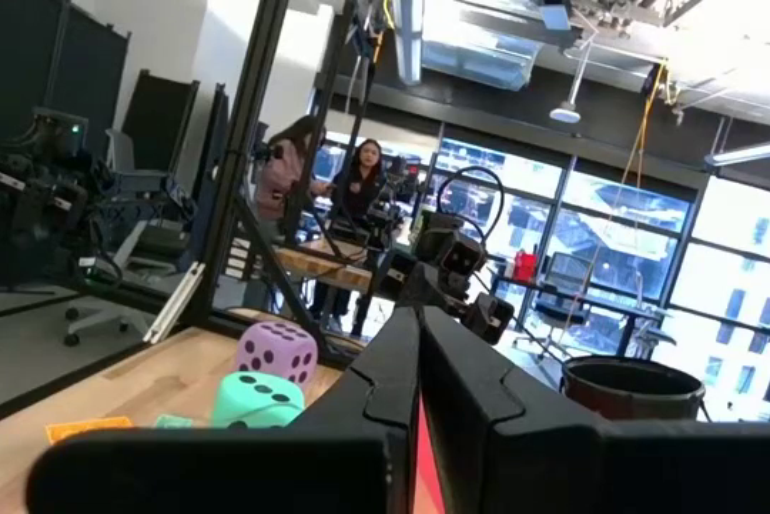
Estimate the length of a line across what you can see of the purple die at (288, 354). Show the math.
Physical size ≈ 10.3 cm
Endpoints: (240, 341), (316, 362)
Size in the image = √((316 − 240)² + (362 − 341)²) = 79 px
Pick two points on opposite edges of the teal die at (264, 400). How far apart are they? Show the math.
Physical size ≈ 7.7 cm
Endpoints: (216, 400), (303, 400)
Size in the image = 303 − 216 = 87 px
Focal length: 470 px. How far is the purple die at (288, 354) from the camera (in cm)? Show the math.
Depth = focal length × physical size / size in the image = 470 × 10.3 / 79 = 61.3 cm
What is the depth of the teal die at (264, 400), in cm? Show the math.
Depth = focal length × physical size / size in the image = 470 × 7.7 / 87 = 41.6 cm
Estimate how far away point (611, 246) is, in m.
4.57
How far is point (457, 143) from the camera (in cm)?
470.1
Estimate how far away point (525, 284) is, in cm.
438.3
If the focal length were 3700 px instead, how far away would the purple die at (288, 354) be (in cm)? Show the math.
Depth = focal length × physical size / size in the image = 3700 × 10.3 / 79 = 482.4 cm
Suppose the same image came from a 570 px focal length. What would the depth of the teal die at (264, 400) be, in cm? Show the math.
Depth = focal length × physical size / size in the image = 570 × 7.7 / 87 = 50.4 cm
